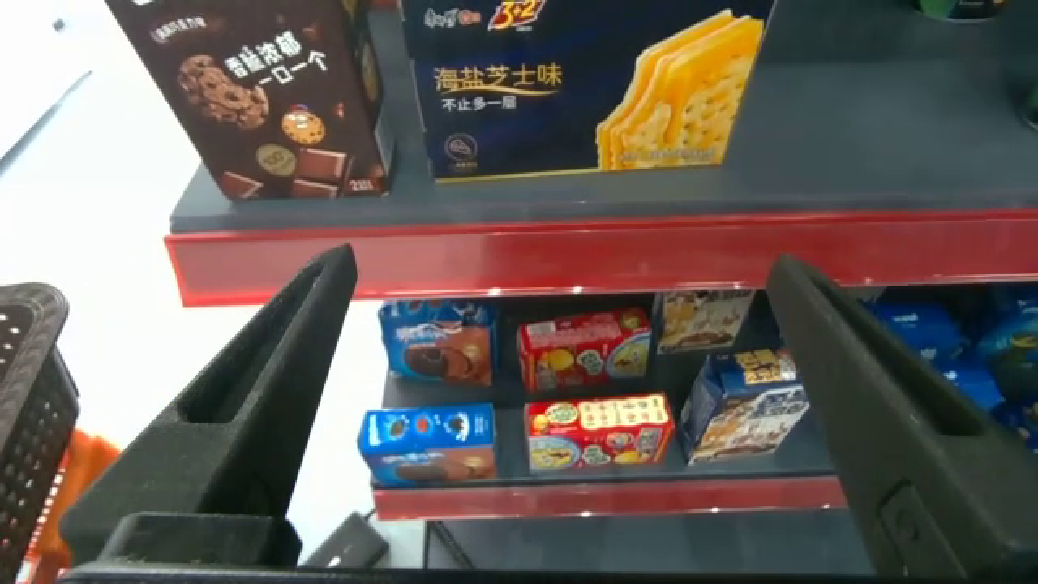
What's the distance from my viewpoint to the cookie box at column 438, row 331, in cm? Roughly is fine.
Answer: 60 centimeters
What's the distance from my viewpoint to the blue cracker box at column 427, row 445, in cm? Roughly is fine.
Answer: 52 centimeters
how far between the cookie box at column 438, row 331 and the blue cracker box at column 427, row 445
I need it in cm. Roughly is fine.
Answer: 14 centimeters
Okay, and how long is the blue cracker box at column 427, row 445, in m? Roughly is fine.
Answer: 0.13 meters
